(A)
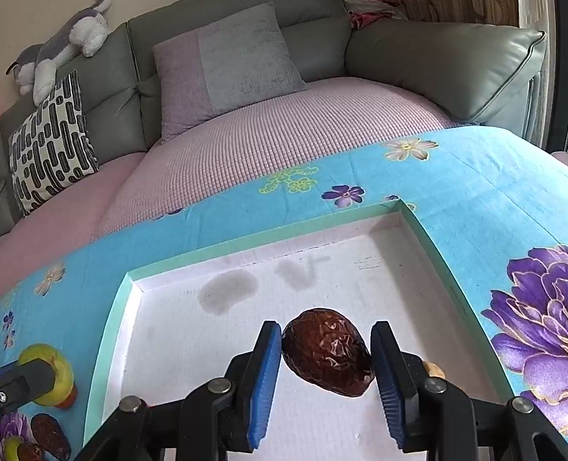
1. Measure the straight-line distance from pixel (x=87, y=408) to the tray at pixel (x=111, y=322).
About 0.09 meters apart.
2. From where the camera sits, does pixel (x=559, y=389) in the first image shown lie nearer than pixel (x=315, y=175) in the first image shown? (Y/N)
Y.
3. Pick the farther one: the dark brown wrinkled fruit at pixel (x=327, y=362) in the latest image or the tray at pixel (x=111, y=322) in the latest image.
The tray, by depth.
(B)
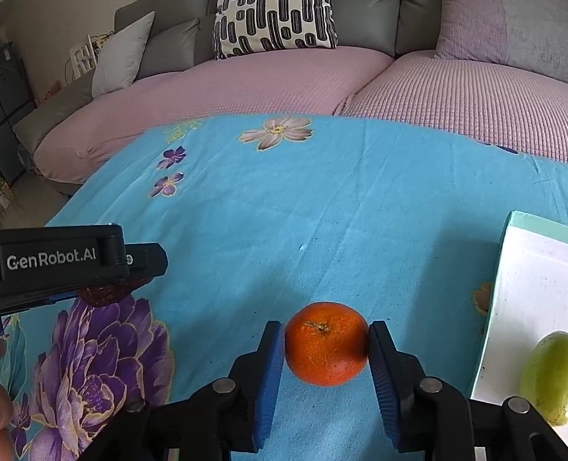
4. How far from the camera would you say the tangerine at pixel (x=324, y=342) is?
It's about 0.12 meters away.
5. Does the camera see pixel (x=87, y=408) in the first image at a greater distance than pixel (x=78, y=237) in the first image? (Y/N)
N.
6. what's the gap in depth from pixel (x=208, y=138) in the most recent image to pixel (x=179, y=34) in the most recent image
Pixel (x=179, y=34) in the most recent image is 0.66 meters farther back.
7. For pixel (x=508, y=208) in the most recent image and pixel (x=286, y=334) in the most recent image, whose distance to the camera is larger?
Pixel (x=508, y=208) in the most recent image.
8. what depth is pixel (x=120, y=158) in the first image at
The camera is 0.89 meters from pixel (x=120, y=158) in the first image.
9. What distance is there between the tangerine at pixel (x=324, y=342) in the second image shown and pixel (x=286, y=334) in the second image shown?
approx 0.02 meters
